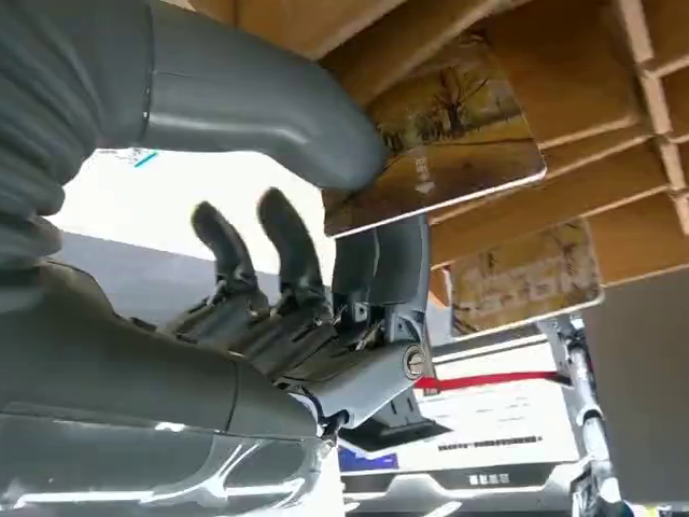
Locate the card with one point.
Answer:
(444, 129)

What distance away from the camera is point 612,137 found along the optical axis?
0.13 meters

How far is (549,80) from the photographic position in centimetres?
13.2

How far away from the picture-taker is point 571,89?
0.429ft

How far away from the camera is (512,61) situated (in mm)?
135

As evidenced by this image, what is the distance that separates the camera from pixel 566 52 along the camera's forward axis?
131 millimetres

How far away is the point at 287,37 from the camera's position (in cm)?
12.6

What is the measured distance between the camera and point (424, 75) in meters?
0.13

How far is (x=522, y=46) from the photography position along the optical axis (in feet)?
0.44
